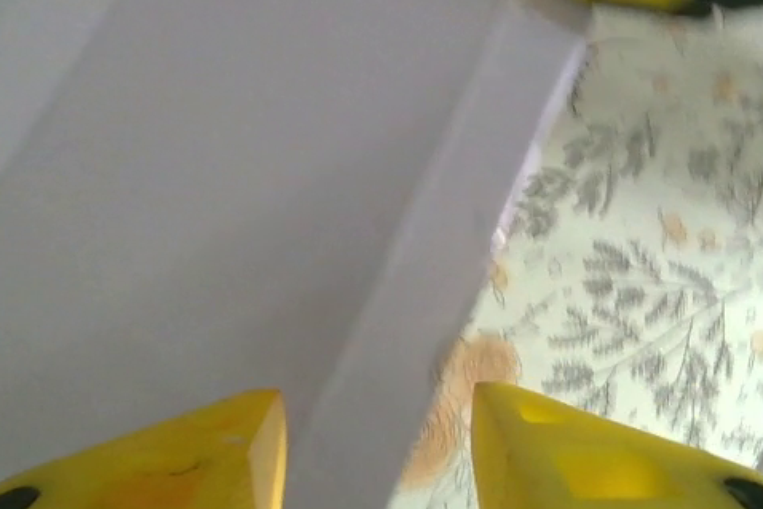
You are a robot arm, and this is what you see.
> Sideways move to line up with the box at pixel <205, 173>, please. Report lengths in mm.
52 left
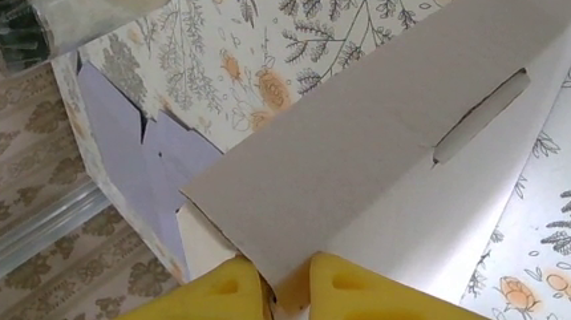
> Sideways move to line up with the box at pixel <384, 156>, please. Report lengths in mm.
19 right
